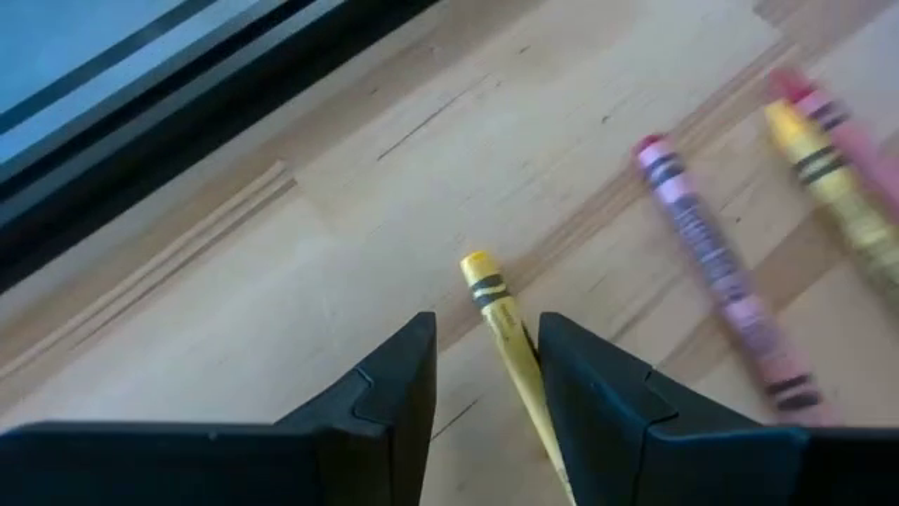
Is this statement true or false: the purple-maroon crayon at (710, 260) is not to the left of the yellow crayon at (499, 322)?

true

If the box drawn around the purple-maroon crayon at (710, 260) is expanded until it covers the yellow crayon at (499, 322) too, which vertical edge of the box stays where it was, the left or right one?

right

